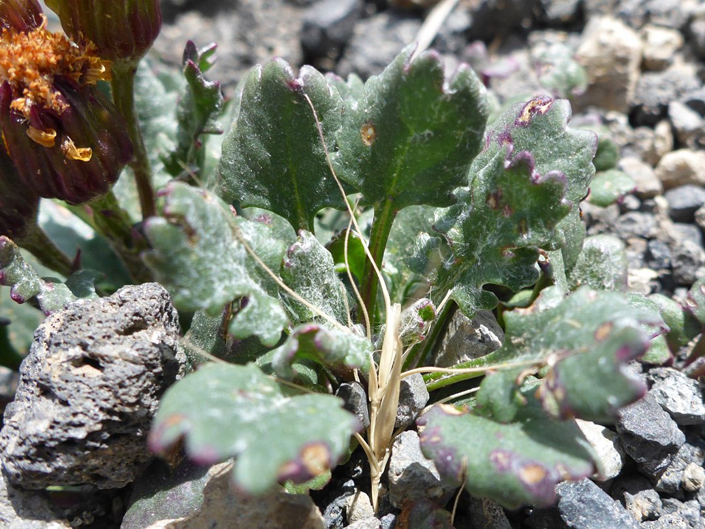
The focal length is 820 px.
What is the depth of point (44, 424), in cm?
10.1
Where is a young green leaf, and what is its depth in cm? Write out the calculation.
Location: (252, 425)
Opposite edges: (159, 408), (348, 443)
Size in pixels = sqrt((348 - 159)^2 + (443 - 408)^2) = 192 px
Actual size: about 2.0 cm
Distance from the camera = focal length * actual size / size in pixels = 820 * 2.0 / 192 = 8.5 cm
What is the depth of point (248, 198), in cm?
12.0
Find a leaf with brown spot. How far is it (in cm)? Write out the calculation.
Location: (507, 451)
Opposite edges: (421, 440), (594, 463)
Size in pixels = sqrt((594 - 421)^2 + (463 - 440)^2) = 175 px
Actual size: about 1.9 cm
Distance from the camera = focal length * actual size / size in pixels = 820 * 1.9 / 175 = 8.9 cm
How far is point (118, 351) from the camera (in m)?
0.103
